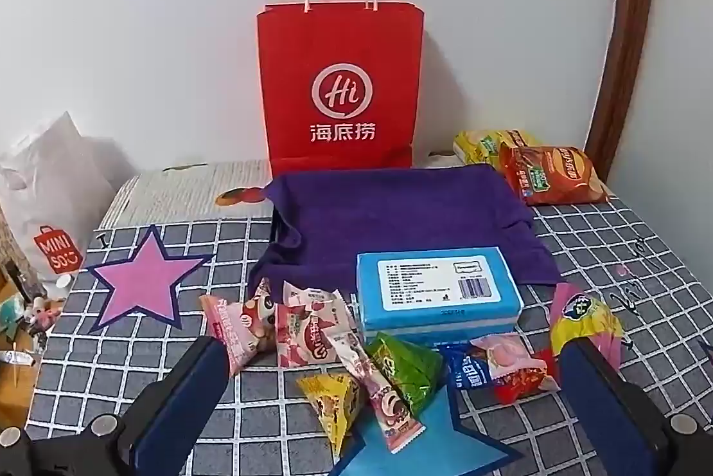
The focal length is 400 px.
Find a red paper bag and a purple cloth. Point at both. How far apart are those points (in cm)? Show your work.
Red paper bag: at (338, 69), depth ≈ 50.6 cm
Purple cloth: at (331, 217), depth ≈ 54.5 cm
Gap in the image plane ≈ 20.2 cm
Depth gap = 54.5 − 50.6 = 3.9 cm
Total distance = √(gap in the image plane² + depth gap²) = √(20.2² + 3.9²) = 20.6 cm
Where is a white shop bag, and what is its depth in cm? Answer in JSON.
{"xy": [60, 161], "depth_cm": 45.4}
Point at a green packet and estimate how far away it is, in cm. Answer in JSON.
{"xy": [410, 368], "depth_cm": 32.0}
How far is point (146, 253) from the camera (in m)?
0.454
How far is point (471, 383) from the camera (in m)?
0.334
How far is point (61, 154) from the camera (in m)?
0.453
